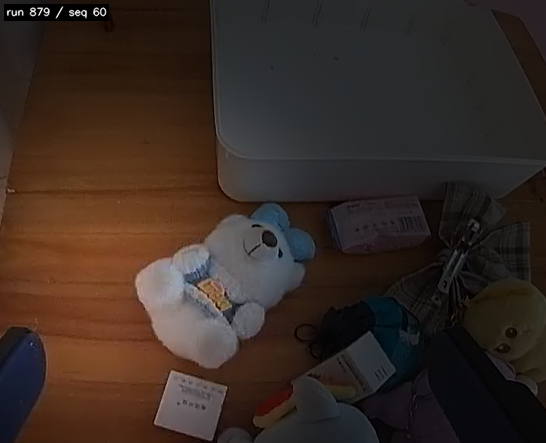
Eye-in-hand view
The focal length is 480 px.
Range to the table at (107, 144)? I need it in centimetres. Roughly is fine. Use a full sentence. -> The camera is separated from the table at (107, 144) by 39 centimeters.
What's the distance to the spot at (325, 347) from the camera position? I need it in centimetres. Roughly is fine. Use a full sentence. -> The image puts the spot at (325, 347) at a depth of 34 centimeters.
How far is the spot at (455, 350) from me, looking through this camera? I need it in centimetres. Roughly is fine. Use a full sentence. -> Along the camera's viewing axis, the spot at (455, 350) is 10 centimeters out.
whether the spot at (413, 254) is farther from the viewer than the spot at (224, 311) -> yep
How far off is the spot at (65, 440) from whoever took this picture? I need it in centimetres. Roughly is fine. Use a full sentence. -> The spot at (65, 440) lies at roughly 29 centimeters from the camera.
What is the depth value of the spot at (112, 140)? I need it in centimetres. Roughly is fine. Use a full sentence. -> The range from the camera to the spot at (112, 140) is 39 centimeters.
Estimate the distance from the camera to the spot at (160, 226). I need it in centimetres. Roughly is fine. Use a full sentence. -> Measured from the camera, the spot at (160, 226) is 36 centimeters away.
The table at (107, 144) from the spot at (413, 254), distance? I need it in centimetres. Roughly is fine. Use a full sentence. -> The table at (107, 144) and the spot at (413, 254) sit about 27 centimeters from each other.
